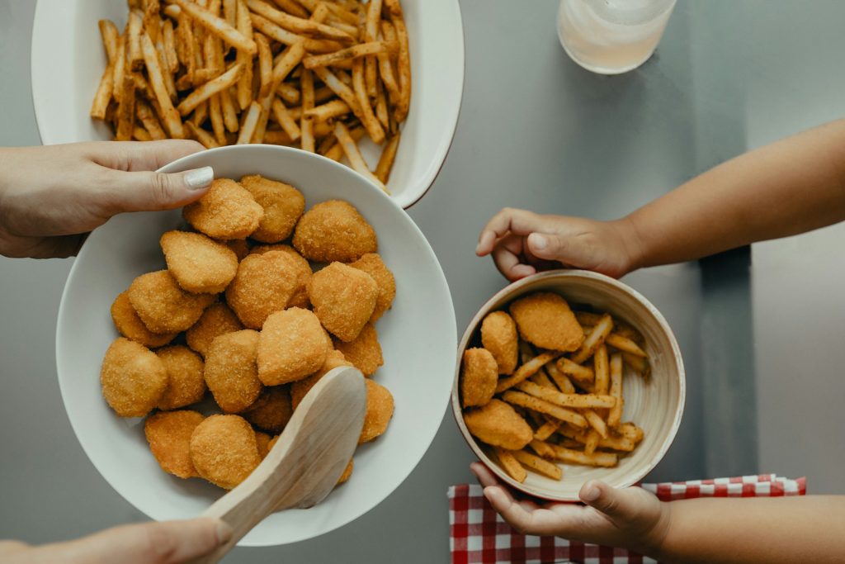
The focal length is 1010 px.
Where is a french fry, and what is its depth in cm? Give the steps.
Position in the image: (161, 90)
Endpoints: (142, 34), (177, 138)
Size in pixels = √((177 - 142)² + (138 - 34)²) = 110 px
Actual size ≈ 7.6 cm
Depth = focal length × actual size / size in pixels = 1010 × 7.6 / 110 = 69.8 cm
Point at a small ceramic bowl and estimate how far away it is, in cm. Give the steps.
Position in the image: (636, 389)
Endpoints: (575, 271), (621, 485)
Size in pixels = √((621 - 575)² + (485 - 271)²) = 219 px
Actual size ≈ 15.0 cm
Depth = focal length × actual size / size in pixels = 1010 × 15.0 / 219 = 69.2 cm
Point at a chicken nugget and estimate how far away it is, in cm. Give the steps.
Position in the image: (166, 303)
Endpoints: (129, 290), (201, 315)
Size in pixels = √((201 - 129)² + (315 - 290)²) = 76 px
Actual size ≈ 4.5 cm
Depth = focal length × actual size / size in pixels = 1010 × 4.5 / 76 = 59.8 cm
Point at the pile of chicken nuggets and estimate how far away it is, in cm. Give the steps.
Position in the image: (247, 324)
Endpoints: (148, 442), (351, 206)
Size in pixels = √((351 - 148)² + (442 - 206)²) = 311 px
Actual size ≈ 18.4 cm
Depth = focal length × actual size / size in pixels = 1010 × 18.4 / 311 = 59.8 cm
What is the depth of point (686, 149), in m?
0.79
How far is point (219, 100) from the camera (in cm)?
71.1
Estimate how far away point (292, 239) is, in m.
0.64
